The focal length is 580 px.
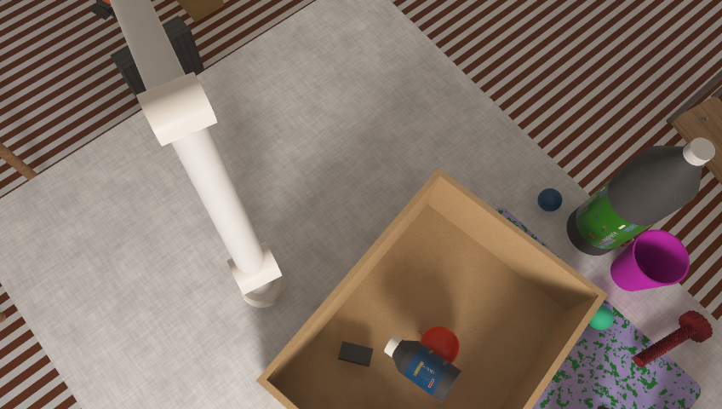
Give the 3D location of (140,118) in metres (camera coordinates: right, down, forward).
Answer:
(-0.387, -0.151, 1.010)

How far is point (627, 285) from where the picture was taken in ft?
3.009

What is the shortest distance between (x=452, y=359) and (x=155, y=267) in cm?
48.3

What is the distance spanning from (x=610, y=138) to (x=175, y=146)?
1742mm

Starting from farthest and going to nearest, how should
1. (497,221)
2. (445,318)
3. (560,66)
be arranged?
(560,66) > (445,318) > (497,221)

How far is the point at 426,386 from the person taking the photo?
30.91 inches

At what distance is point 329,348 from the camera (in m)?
0.882

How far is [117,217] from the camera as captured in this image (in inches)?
37.14

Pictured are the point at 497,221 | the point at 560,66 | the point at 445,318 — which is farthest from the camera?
the point at 560,66

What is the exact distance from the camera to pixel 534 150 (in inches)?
40.44

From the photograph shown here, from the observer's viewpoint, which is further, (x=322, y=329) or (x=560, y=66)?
(x=560, y=66)

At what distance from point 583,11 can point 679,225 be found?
86.8 centimetres

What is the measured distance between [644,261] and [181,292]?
750 millimetres

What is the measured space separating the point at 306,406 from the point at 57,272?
1.458 feet

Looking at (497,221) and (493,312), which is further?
(493,312)

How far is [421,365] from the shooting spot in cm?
78.8

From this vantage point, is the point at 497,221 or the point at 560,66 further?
the point at 560,66

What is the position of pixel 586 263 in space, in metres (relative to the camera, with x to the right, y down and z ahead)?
(0.374, 0.098, 0.956)

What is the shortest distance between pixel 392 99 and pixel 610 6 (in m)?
1.543

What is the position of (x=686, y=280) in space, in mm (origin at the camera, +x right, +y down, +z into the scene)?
(1022, 239, 1809)

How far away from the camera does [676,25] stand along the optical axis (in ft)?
7.102

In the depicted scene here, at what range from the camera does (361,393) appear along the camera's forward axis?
2.825 ft

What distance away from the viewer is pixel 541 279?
899mm
